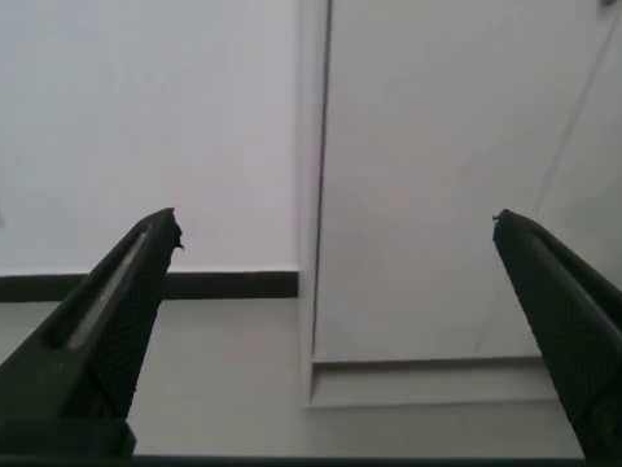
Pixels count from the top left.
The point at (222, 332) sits 72 cm from the camera.
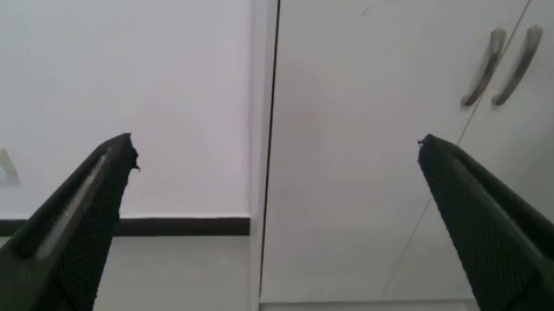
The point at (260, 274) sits 61 cm from the camera.
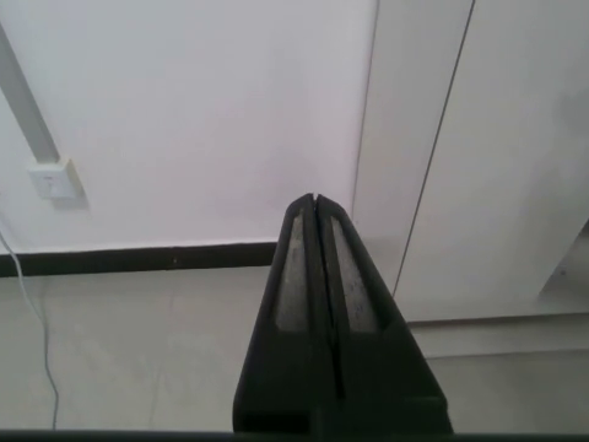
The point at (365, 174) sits 63 cm from the camera.
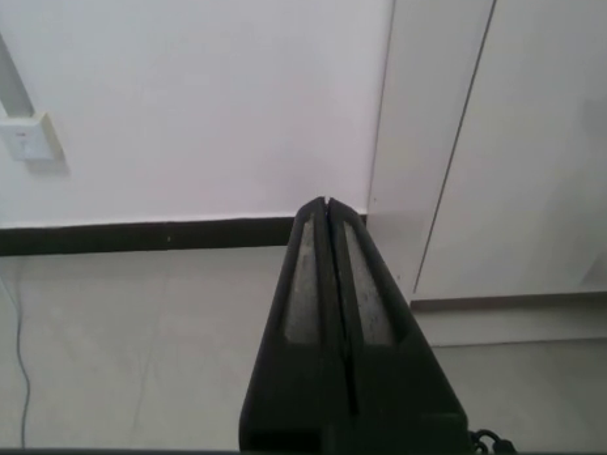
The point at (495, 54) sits 33 cm from the camera.
